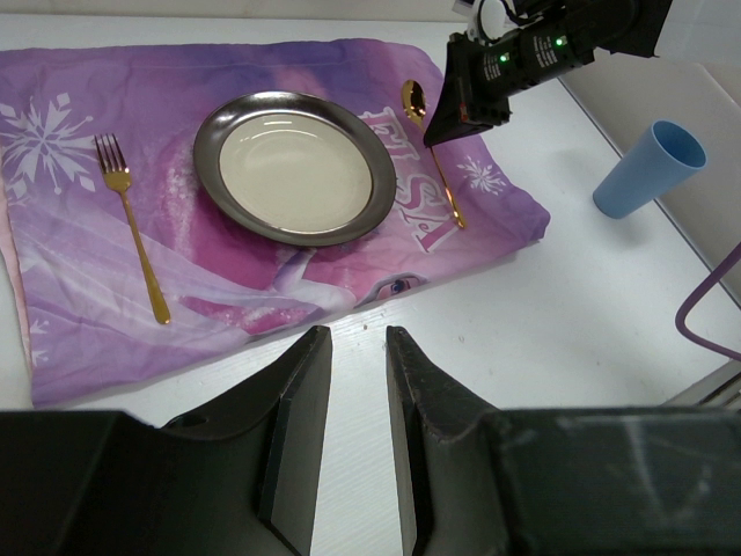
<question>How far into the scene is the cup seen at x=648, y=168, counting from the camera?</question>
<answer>58.7cm</answer>
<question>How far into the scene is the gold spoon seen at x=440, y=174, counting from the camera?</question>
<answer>59.3cm</answer>
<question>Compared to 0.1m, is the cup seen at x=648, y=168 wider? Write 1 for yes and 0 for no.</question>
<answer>0</answer>
